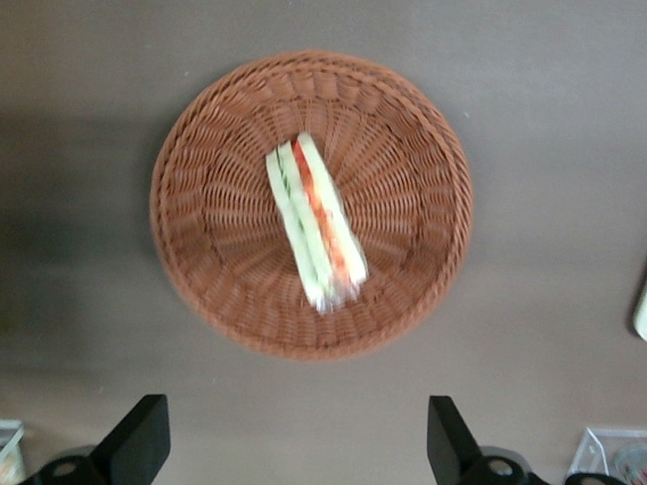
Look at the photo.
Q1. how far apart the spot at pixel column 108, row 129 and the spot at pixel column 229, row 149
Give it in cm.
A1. 11.4 cm.

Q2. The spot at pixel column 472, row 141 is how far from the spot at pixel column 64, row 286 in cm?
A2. 45.1 cm.

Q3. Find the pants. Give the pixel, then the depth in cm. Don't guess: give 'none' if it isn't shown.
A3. none

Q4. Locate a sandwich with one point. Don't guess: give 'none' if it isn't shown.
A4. column 313, row 222

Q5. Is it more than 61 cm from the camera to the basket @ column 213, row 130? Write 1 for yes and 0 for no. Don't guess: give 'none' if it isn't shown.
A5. 0

